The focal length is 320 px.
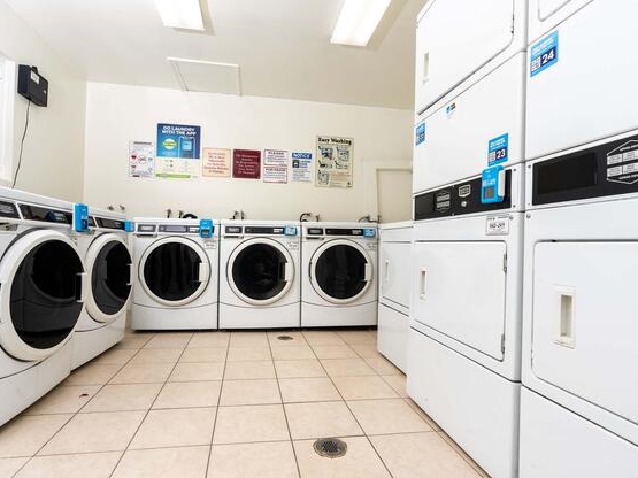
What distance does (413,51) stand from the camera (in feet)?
9.05

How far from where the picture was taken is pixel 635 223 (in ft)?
2.43

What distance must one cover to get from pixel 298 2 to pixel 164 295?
2.44m

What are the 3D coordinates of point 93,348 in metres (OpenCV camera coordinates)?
(-1.45, 0.70, 1.94)

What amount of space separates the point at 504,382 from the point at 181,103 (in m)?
3.67

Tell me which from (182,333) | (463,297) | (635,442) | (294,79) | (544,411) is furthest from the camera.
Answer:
(294,79)

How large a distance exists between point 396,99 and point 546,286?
324cm

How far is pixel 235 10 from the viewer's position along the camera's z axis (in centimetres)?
222

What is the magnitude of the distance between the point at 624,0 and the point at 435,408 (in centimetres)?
145

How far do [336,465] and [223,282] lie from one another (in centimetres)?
190

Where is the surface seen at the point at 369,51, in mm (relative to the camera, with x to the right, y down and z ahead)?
(421, -1607, 2747)

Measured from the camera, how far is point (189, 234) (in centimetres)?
268

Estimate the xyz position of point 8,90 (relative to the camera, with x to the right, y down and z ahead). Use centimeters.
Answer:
(-227, -109, 216)

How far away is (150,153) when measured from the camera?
10.7 feet

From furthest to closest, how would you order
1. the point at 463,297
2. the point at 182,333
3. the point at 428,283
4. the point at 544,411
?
the point at 182,333 > the point at 428,283 > the point at 463,297 > the point at 544,411

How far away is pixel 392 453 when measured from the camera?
49.2 inches

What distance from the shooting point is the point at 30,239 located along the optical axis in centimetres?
125

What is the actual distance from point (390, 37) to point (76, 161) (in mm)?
3130

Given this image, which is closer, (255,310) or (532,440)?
(532,440)

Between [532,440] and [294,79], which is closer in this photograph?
[532,440]

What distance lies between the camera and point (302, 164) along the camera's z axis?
3.65 meters

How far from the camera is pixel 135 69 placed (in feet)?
9.73
